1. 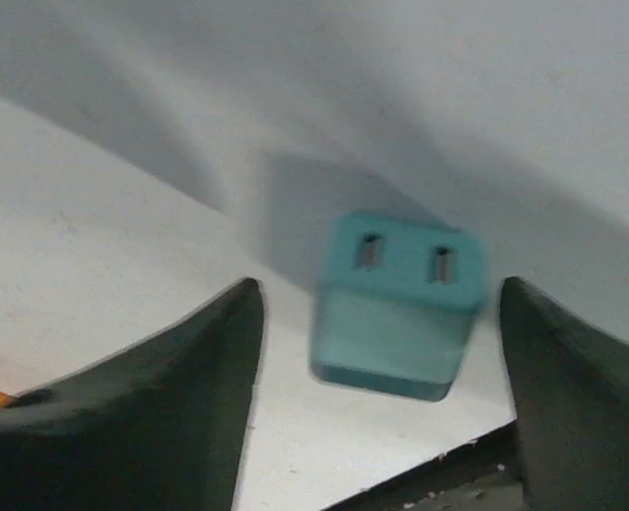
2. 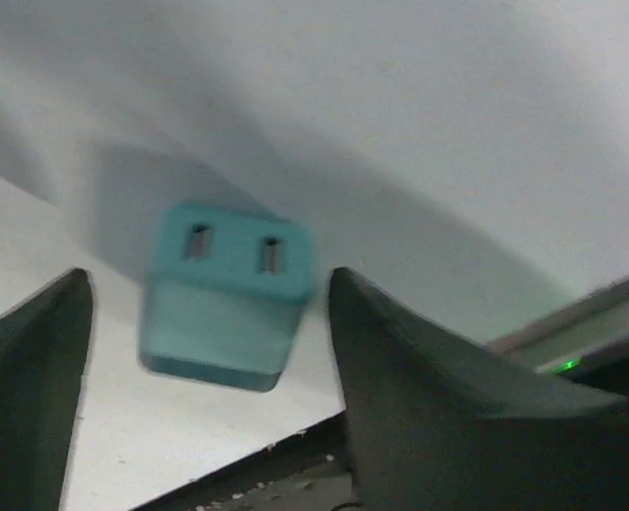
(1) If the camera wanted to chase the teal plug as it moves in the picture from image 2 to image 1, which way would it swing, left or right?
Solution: right
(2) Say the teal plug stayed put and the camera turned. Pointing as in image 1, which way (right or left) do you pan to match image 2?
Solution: right
